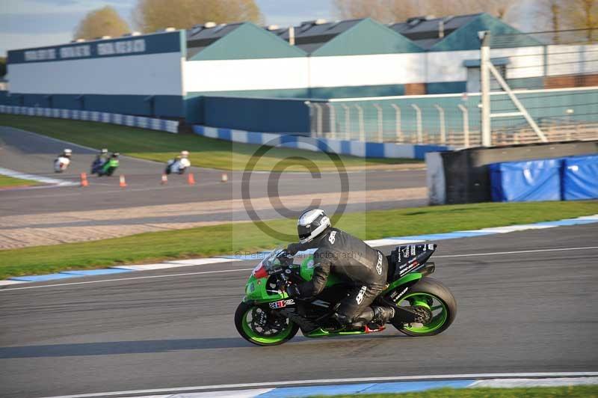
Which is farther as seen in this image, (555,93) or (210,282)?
(555,93)

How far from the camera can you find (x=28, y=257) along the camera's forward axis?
54.0 ft

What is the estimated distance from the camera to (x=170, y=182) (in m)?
32.3

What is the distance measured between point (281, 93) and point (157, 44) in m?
10.1

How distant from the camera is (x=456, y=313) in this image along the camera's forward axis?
9.27 m

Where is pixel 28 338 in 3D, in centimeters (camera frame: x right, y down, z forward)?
(-344, 177, 970)

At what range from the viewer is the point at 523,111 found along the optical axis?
76.1 feet

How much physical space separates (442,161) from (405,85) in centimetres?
3951

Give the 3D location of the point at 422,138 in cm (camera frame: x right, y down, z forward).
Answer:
(634, -312, 3909)

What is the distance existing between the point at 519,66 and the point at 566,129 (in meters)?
3.85

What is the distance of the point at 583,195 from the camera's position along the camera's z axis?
68.9ft

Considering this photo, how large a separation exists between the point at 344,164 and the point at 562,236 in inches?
866

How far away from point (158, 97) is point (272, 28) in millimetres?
15664

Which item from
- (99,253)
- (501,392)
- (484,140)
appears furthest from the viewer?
(484,140)

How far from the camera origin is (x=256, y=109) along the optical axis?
48656mm

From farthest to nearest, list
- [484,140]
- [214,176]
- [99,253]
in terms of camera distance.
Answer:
1. [214,176]
2. [484,140]
3. [99,253]

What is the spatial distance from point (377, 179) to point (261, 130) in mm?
18779

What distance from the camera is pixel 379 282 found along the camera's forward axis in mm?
8445

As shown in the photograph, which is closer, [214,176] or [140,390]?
[140,390]

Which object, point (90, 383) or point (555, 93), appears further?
point (555, 93)

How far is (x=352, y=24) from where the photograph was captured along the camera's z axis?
5941 cm

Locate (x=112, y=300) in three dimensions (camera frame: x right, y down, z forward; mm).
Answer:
(-2856, 1551, 11680)

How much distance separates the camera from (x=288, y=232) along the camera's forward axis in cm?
1783
